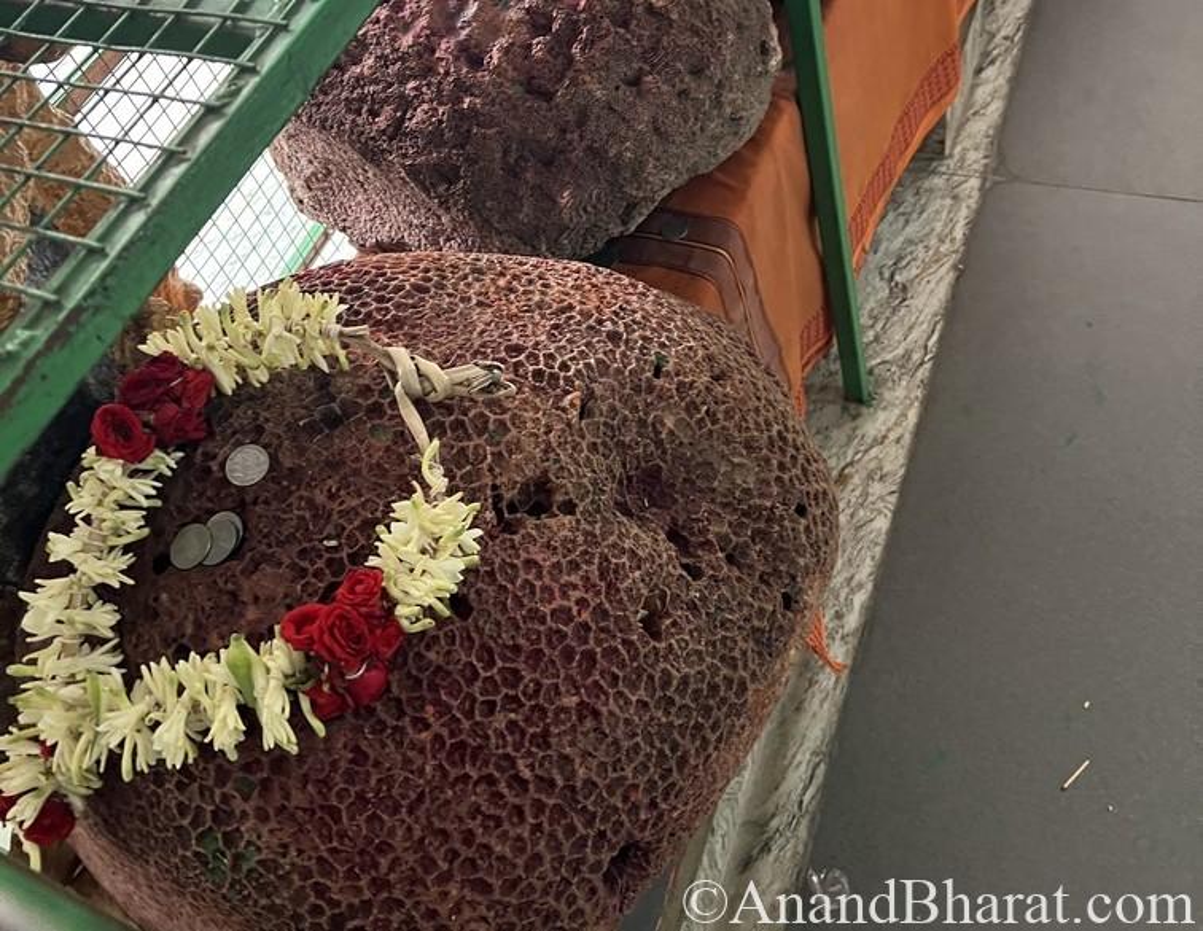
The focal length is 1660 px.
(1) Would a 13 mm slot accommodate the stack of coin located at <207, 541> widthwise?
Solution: Nope.
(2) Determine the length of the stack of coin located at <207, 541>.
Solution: Roughly 42 mm.
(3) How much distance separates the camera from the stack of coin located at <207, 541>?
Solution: Roughly 905 mm.
